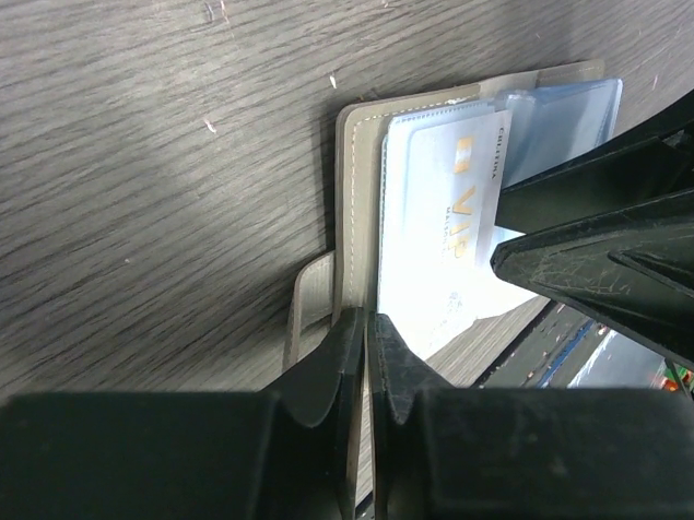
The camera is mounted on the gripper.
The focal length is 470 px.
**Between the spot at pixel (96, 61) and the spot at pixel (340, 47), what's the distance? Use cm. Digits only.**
6

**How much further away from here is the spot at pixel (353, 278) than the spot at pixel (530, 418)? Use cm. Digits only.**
11

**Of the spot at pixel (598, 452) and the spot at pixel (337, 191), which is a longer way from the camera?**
spot at pixel (337, 191)

